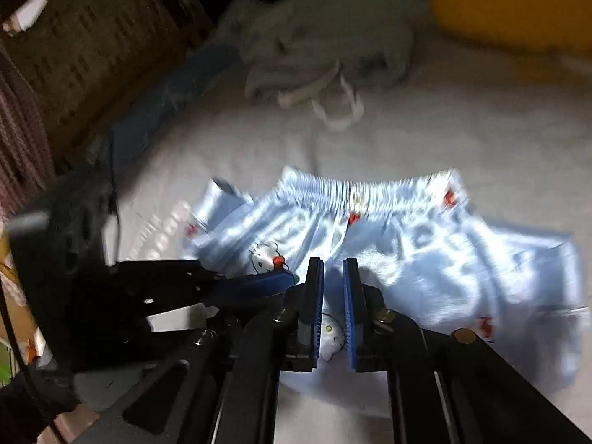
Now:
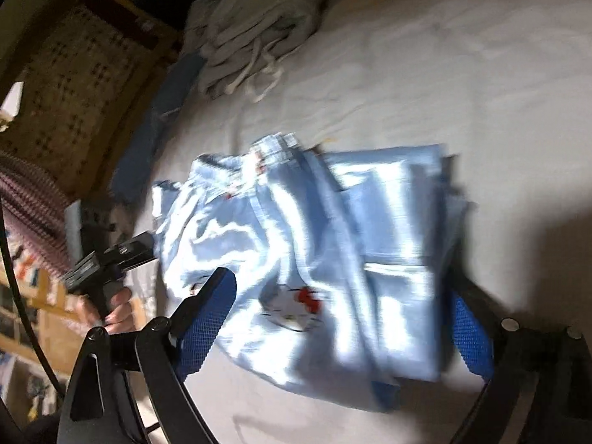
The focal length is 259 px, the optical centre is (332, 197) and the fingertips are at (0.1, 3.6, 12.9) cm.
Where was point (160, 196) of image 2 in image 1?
[221, 198]
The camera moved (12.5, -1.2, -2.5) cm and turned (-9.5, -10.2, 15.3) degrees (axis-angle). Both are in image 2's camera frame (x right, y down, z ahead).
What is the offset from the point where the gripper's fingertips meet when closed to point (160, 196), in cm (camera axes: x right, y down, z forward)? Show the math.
Same point in image 1: (221, 198)
Lens distortion: too large to triangulate
Estimated depth ≈ 23.3 cm
Right of the camera ≈ -18.5 cm
Down from the camera ≈ -0.1 cm
Offset = (right, down, depth) - fingertips = (-18.5, -0.1, 23.3) - (0.1, 3.6, 12.9) = (-18.6, -3.7, 10.4) cm
Between the fingers? no
